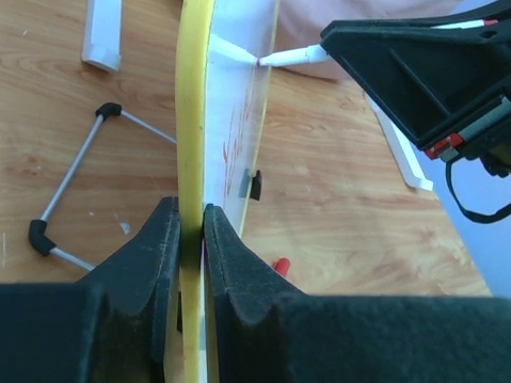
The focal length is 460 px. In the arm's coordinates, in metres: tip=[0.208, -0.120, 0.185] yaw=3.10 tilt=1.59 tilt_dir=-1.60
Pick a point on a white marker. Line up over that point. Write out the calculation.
White marker: pixel (303, 56)
Spot straight below the gripper: (14, 356)
Gap right in the picture ≈ 0.071 m
Gap up in the picture ≈ 0.134 m
Picture right, in the arm's axes = (cos(yaw), sin(yaw)) = (cos(3.10), sin(3.10)) = (-0.999, 0.042)
Picture up, in the arm's axes = (-sin(yaw), cos(yaw)) = (-0.042, -0.999)
Move = gap right × picture right + gap up × picture up = 0.071 × (-0.999, 0.042) + 0.134 × (-0.042, -0.999) = (-0.077, -0.131) m
Goal = tip + move = (0.208, -0.120) + (-0.077, -0.131) = (0.131, -0.251) m
Length of the move = √((-0.077)² + (-0.131)²) = 0.152 m
Lined up before moving (within 0.02 m)? 0.152 ≥ 0.02, so no
